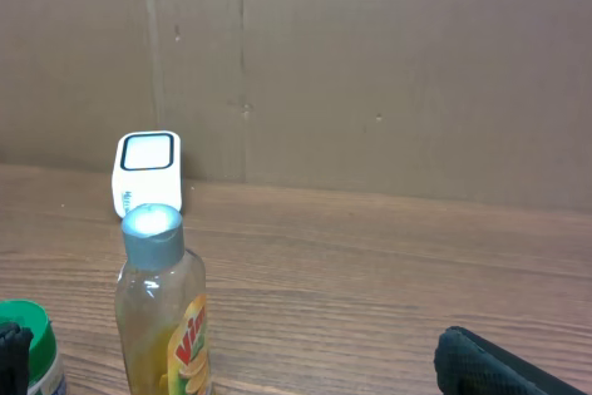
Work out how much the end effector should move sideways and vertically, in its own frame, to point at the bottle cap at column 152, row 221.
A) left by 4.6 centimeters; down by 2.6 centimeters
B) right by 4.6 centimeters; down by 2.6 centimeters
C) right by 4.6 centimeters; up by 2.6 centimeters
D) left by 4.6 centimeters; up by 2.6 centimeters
A
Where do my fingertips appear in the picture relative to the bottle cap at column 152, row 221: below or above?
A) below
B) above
A
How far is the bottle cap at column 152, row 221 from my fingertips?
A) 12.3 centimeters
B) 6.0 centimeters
A
